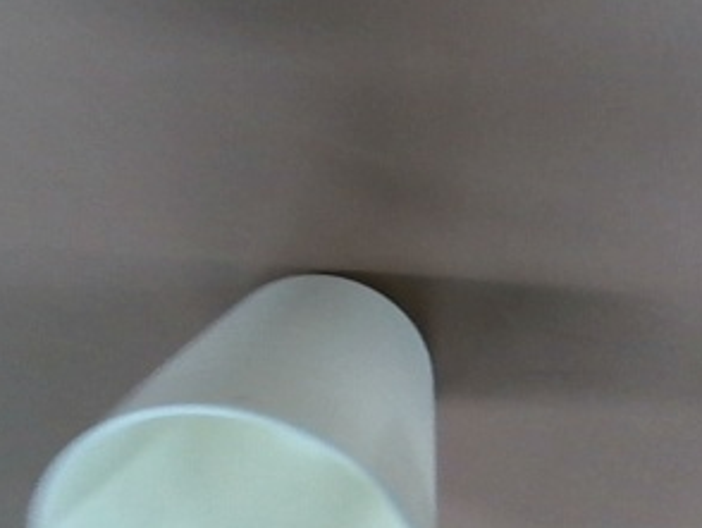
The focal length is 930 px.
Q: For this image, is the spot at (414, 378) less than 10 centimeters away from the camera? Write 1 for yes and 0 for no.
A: 0
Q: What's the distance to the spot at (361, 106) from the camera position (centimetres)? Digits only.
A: 21.8
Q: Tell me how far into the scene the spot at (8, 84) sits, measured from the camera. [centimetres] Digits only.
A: 23.3
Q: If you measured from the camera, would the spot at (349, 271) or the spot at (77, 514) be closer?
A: spot at (77, 514)
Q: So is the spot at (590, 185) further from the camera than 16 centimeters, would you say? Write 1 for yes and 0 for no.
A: 1
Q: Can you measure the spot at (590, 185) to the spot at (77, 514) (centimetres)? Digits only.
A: 13.1
